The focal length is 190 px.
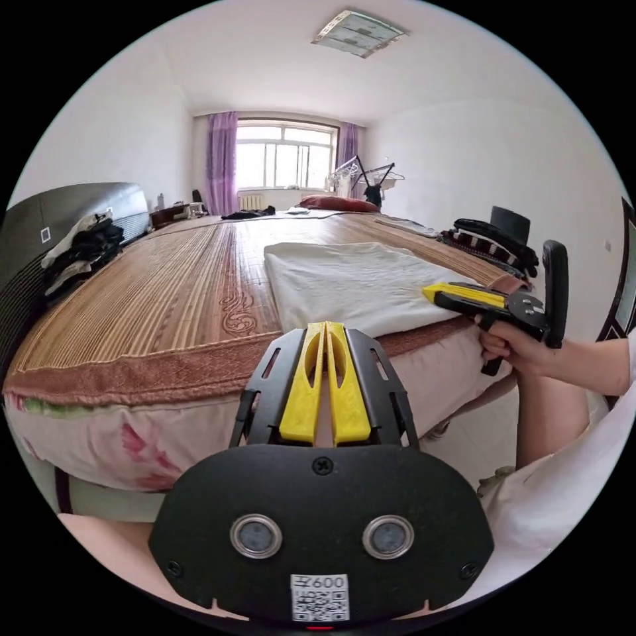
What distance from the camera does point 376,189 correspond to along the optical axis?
3.100 m

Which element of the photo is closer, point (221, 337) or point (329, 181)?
point (221, 337)

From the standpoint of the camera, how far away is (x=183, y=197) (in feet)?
9.621

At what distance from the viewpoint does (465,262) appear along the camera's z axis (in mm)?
630

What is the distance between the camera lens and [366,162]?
4.160 m

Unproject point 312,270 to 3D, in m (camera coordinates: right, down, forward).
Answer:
(-0.023, -0.120, 0.410)

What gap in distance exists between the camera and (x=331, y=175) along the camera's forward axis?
3.967 meters

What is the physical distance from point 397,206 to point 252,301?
5.100 m

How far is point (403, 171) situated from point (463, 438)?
16.896 ft

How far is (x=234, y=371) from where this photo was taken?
20.3 cm

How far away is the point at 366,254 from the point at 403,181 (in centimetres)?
467.8

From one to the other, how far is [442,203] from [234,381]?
4.464 meters

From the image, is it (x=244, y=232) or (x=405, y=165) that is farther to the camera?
(x=405, y=165)

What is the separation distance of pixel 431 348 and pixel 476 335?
0.481 ft

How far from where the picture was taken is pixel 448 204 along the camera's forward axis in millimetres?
2741

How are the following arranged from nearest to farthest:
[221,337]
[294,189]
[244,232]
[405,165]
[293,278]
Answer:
[221,337], [293,278], [244,232], [405,165], [294,189]

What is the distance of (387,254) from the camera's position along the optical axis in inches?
22.33

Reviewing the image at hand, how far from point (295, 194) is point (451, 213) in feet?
13.142

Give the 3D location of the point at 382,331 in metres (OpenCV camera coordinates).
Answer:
(0.090, 0.012, 0.269)

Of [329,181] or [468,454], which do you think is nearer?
[468,454]

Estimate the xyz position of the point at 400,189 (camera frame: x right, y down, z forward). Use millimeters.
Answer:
(1922, -3297, 3664)

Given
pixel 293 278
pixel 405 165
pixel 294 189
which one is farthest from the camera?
pixel 294 189

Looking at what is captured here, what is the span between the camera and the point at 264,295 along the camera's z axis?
13.53 inches
